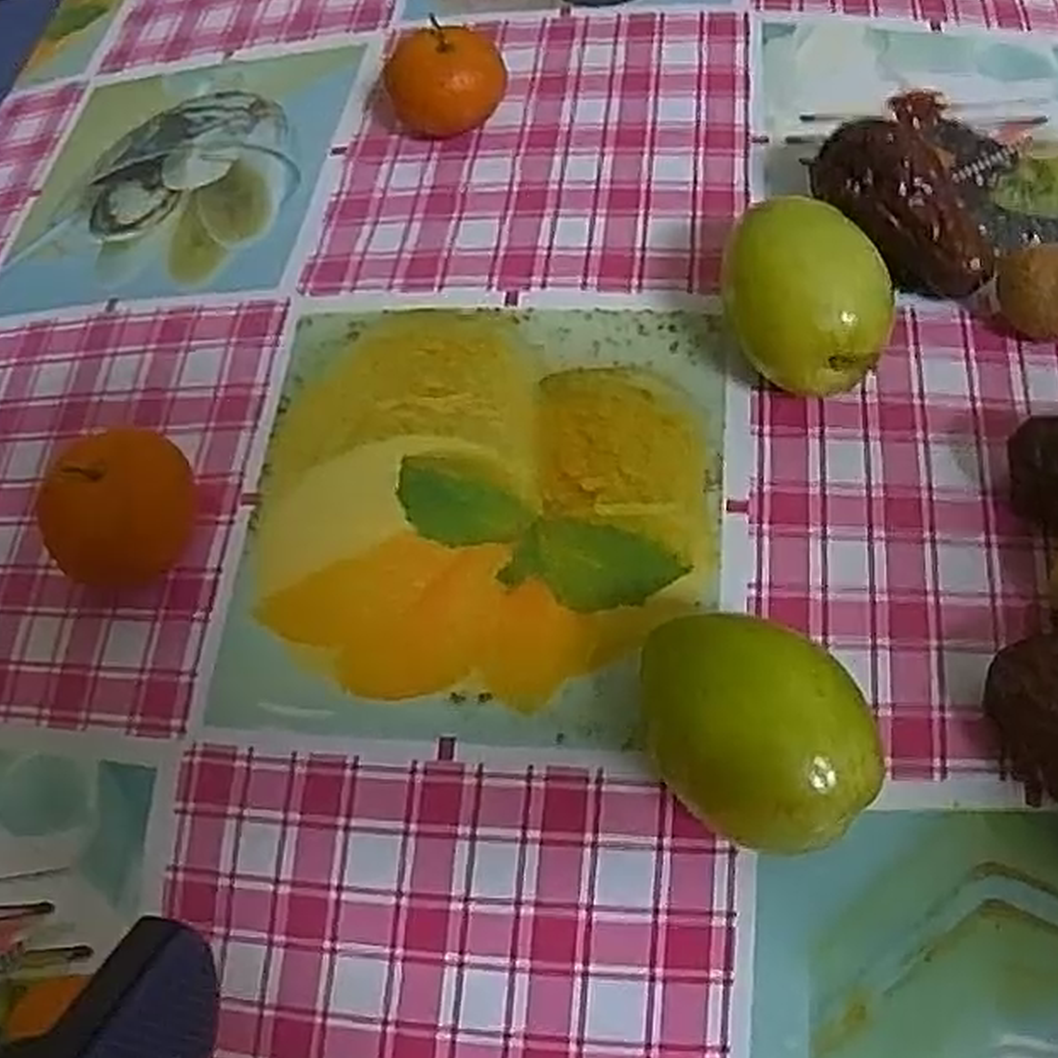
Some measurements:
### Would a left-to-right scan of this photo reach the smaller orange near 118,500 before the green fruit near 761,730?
yes

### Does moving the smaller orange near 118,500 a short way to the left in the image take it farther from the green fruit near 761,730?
yes

